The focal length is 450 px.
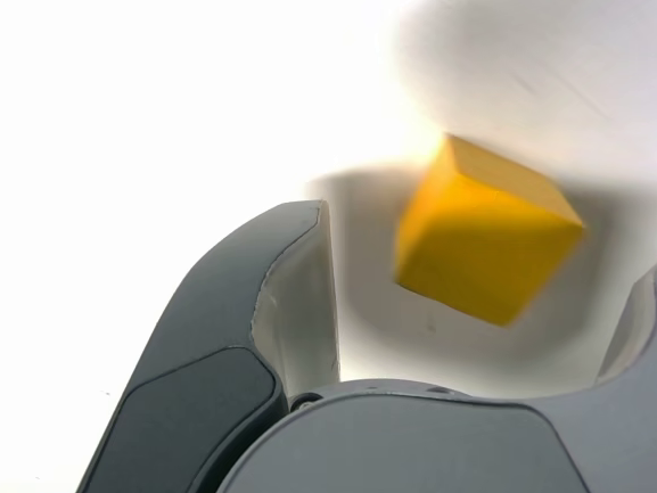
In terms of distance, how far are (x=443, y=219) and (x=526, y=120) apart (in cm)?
5.1

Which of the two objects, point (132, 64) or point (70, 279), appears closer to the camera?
point (132, 64)

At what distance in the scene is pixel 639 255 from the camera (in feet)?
0.536

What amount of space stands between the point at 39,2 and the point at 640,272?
240 mm

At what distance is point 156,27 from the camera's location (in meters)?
0.152

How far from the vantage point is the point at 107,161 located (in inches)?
7.14

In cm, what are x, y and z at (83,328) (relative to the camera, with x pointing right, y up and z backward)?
(-13.0, -4.4, -23.3)

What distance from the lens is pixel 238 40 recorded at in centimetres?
15.0

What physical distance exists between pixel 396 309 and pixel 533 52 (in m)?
0.109

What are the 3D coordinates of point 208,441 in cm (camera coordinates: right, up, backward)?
(-1.7, -2.7, -6.2)

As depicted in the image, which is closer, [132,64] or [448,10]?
[448,10]

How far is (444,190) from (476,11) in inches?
2.28

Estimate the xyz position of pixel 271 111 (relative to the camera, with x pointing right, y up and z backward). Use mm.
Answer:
(-21, 49, -160)

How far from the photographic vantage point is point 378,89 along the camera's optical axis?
150 mm

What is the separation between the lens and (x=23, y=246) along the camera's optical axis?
0.696 ft

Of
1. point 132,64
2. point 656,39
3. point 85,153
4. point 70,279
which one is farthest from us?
point 70,279

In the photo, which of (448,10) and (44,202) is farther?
(44,202)

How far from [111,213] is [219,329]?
0.463 ft

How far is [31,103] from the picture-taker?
0.572 ft

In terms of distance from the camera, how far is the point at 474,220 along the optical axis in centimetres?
12.6

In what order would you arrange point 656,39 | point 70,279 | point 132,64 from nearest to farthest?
point 656,39, point 132,64, point 70,279

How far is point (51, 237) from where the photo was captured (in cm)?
20.6

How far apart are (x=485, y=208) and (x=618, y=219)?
0.226ft
